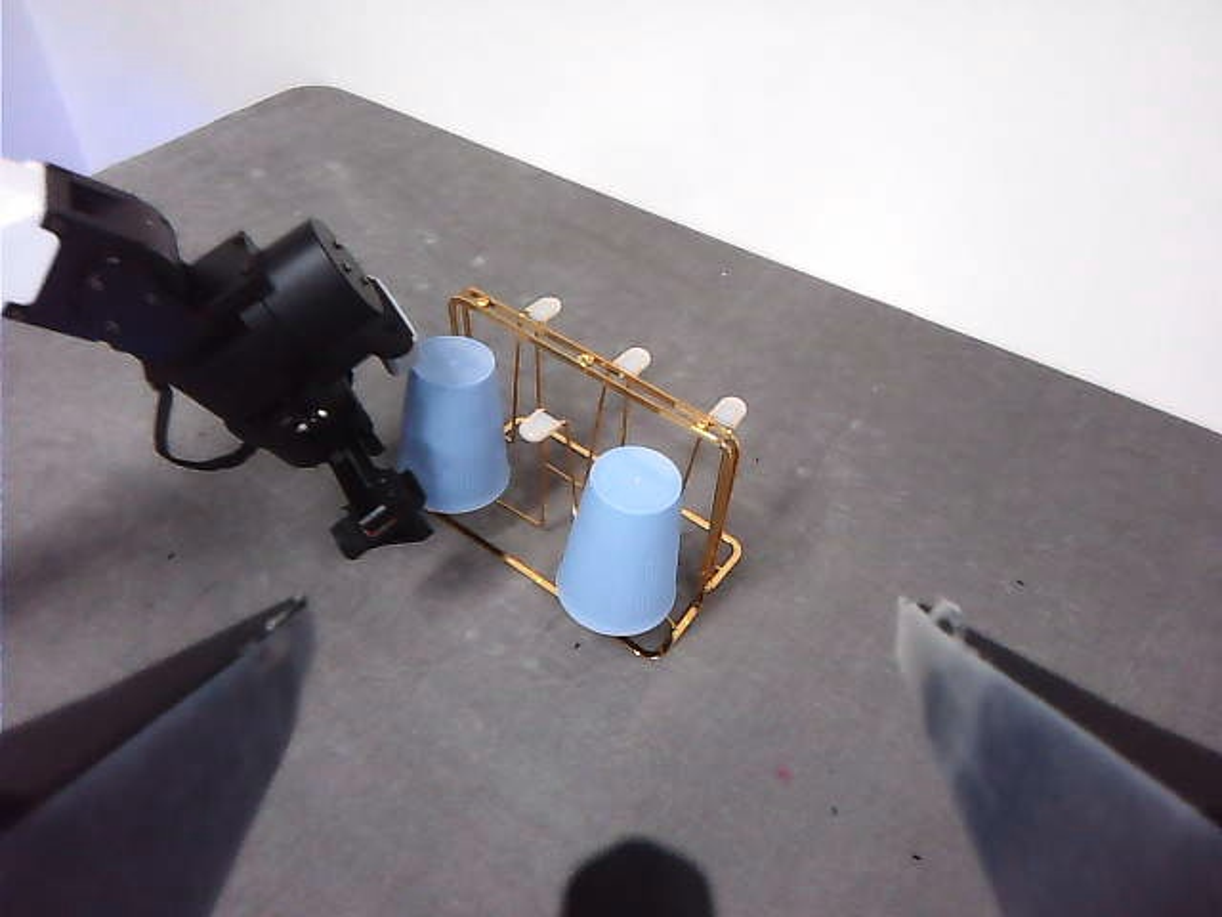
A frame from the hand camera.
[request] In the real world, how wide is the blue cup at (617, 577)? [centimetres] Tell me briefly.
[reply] The blue cup at (617, 577): about 7 centimeters.
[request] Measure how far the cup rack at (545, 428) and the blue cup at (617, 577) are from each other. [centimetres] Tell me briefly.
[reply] About 11 centimeters.
